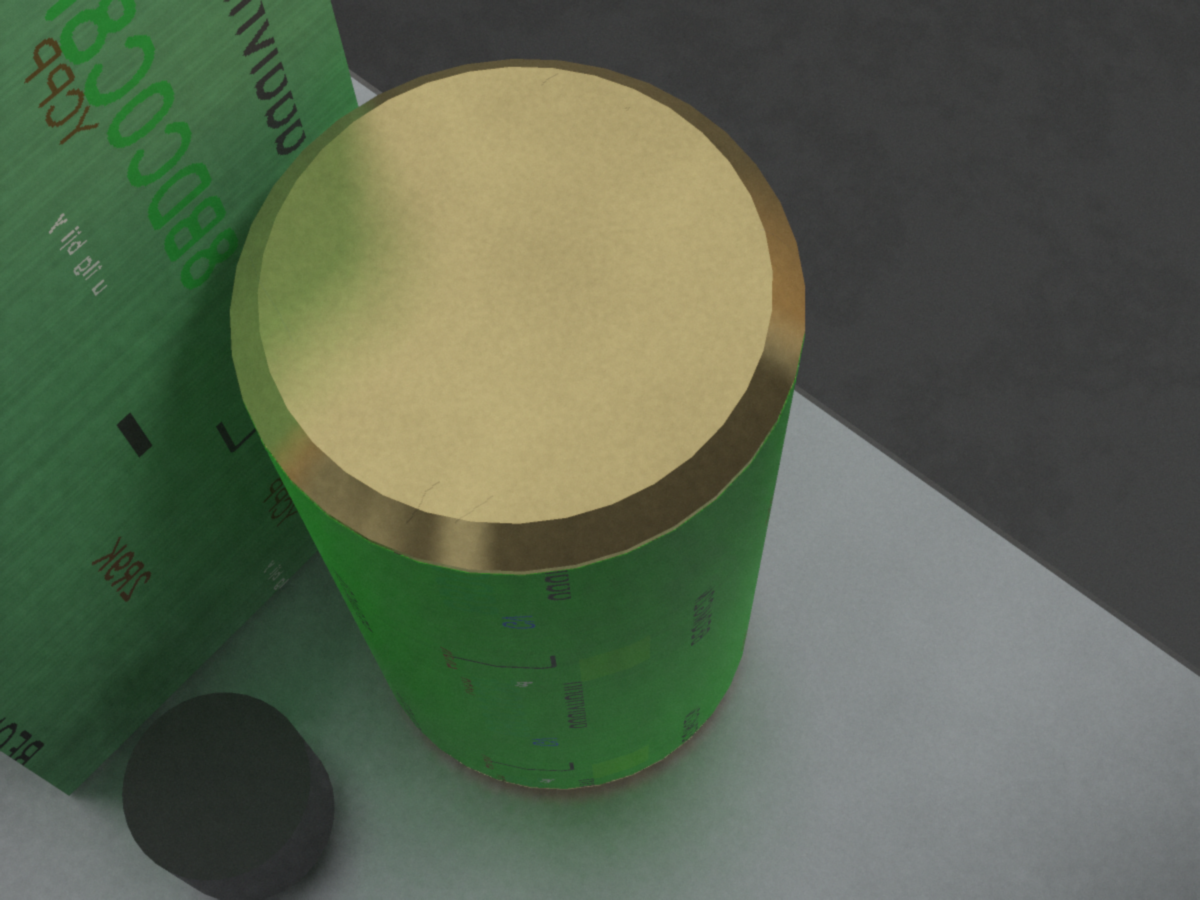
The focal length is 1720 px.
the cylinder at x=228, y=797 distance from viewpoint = 27.1 cm.
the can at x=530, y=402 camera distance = 18.7 cm.
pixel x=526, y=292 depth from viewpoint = 19.3 cm.
